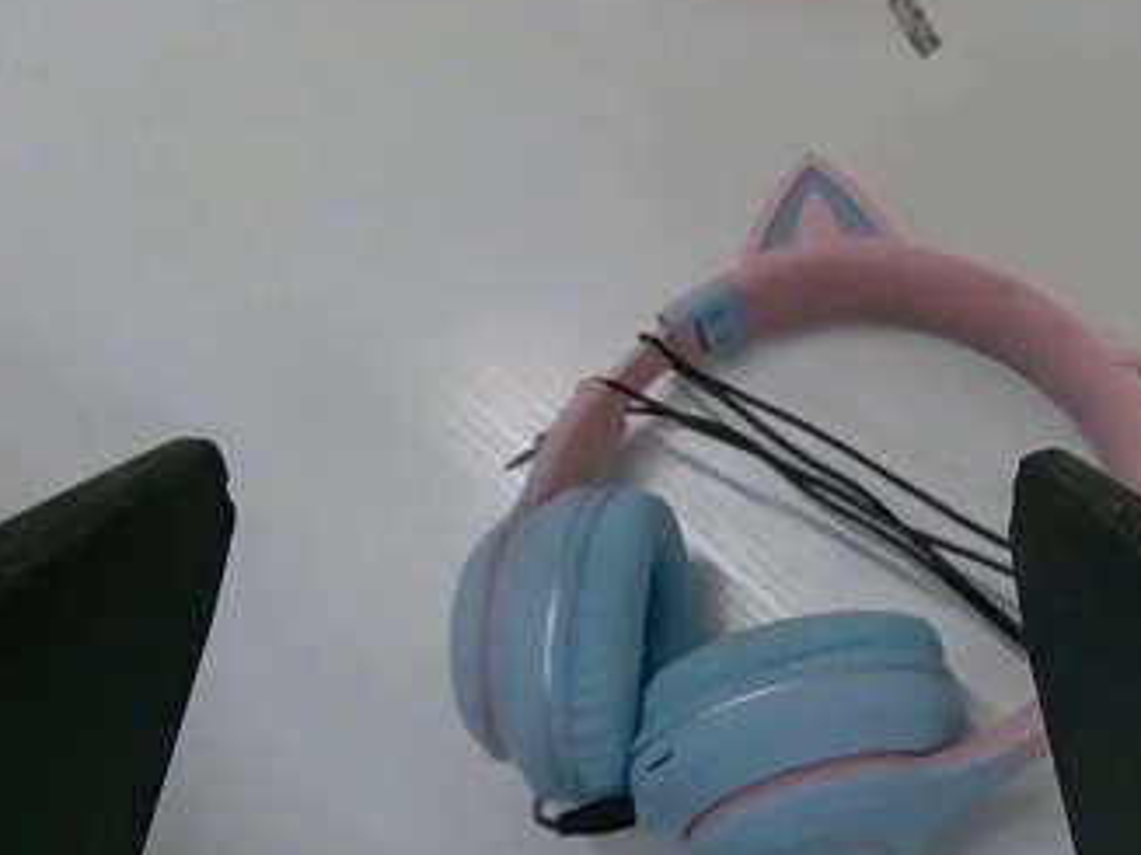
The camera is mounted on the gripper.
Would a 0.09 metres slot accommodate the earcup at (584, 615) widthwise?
Yep.
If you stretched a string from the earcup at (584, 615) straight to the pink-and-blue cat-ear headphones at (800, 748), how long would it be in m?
Roughly 0.064 metres in a straight line.
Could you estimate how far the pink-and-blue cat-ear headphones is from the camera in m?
Estimated at 0.324 metres.
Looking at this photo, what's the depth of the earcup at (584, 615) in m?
It's 0.350 metres away.
